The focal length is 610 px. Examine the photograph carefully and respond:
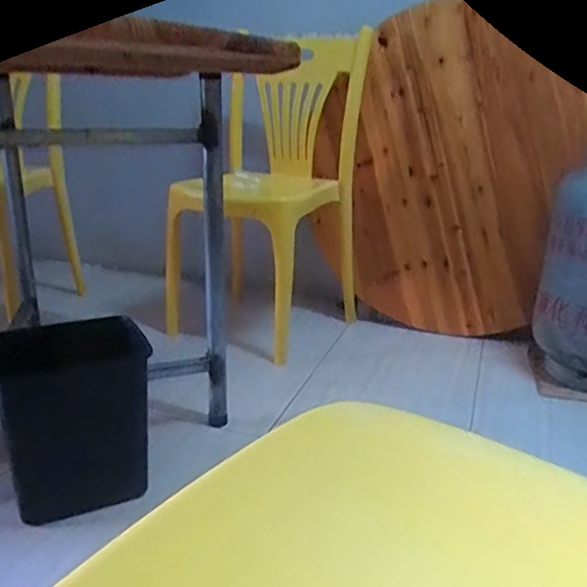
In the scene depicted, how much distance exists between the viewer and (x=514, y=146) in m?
1.752

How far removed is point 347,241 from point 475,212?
0.391 m

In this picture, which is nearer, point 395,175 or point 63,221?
point 63,221

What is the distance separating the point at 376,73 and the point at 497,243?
2.021 feet

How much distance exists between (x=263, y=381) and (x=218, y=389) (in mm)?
313

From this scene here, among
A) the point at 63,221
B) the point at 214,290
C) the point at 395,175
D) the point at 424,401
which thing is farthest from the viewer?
the point at 395,175

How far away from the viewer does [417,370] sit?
1638mm

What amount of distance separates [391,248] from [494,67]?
0.594m

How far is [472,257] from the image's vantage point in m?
1.829

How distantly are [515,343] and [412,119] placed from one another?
0.728 meters

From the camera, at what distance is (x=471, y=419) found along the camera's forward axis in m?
1.405

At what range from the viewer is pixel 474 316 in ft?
6.041

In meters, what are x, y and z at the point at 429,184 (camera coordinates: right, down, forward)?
(0.410, -0.326, 1.825)

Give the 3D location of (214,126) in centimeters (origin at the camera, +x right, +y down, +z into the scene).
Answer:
(-14.3, -30.4, 110.3)

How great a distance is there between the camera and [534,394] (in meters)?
1.529

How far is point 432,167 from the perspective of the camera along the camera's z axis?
181.4cm

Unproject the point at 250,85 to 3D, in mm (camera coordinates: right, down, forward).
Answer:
(-131, -628, 1839)

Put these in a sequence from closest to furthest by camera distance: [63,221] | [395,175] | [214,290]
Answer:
[214,290]
[63,221]
[395,175]

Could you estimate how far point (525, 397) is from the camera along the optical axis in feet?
4.974

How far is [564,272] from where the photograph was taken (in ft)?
4.773

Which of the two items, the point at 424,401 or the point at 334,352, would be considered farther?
the point at 334,352

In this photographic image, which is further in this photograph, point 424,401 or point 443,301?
point 443,301

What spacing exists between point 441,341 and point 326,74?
85.4 centimetres
